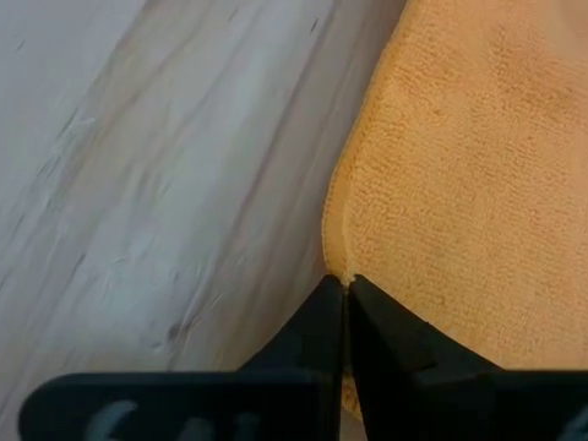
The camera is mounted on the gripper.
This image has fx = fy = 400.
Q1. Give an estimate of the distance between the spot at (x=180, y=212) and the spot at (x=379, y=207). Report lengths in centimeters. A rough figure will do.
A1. I'd say 6 centimeters.

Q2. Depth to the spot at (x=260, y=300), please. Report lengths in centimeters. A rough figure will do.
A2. 11 centimeters from the camera.

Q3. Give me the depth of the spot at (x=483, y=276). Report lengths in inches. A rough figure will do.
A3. The spot at (x=483, y=276) sits about 5 inches away.

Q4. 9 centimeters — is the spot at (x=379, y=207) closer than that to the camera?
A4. No

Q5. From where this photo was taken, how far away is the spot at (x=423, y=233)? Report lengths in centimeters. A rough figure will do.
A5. It's about 12 centimeters away.

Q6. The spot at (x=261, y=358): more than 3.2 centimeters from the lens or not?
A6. Yes

